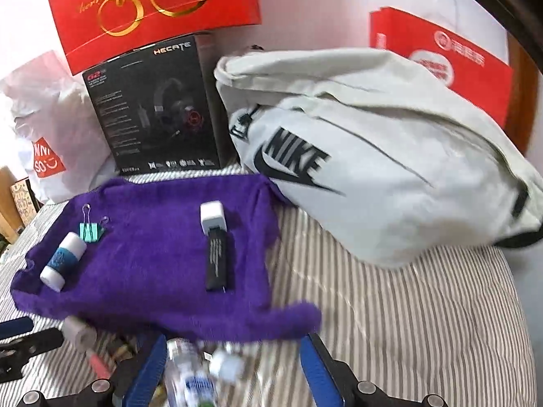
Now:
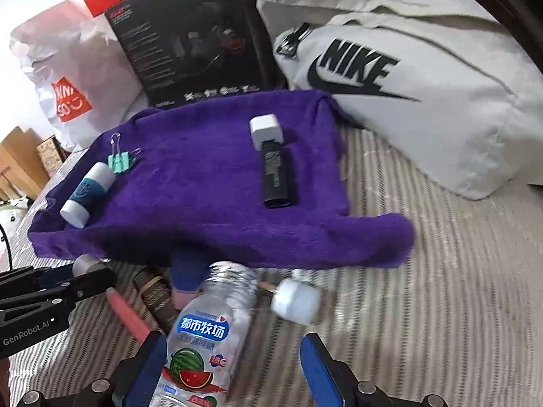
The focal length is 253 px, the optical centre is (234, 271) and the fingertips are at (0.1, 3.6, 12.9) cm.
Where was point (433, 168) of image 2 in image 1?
[354, 247]
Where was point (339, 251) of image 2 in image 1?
[259, 333]
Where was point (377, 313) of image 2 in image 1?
[290, 377]
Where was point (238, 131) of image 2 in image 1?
[192, 212]
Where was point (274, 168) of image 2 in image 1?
[216, 258]
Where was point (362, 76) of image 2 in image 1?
[298, 167]
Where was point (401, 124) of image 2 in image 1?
[328, 212]
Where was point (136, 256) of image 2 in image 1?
[107, 327]
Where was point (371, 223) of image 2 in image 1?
[284, 313]
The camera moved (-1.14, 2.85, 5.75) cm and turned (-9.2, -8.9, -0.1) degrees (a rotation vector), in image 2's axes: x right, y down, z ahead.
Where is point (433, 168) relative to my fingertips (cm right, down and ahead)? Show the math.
Same point in image 1: (354, 247)
Lens distortion: too large to triangulate
Depth ≈ 15.4 cm
Right of the camera ≈ 17.2 cm
Down from the camera ≈ -8.9 cm
From the fingertips = (right, down, depth) - fingertips = (17.2, -8.9, 15.4) - (0.1, 3.6, 12.9) = (17.1, -12.5, 2.5) cm
Between the fingers? no
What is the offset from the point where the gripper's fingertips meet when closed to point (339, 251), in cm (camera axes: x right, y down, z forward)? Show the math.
Same point in image 1: (259, 333)
Lens distortion: too large to triangulate
Depth ≈ 12.8 cm
Right of the camera ≈ 5.7 cm
Down from the camera ≈ -1.1 cm
From the fingertips = (right, down, depth) - fingertips = (5.7, -1.1, 12.8) - (0.1, 3.6, 12.9) = (5.6, -4.7, -0.1) cm
Between the fingers? no
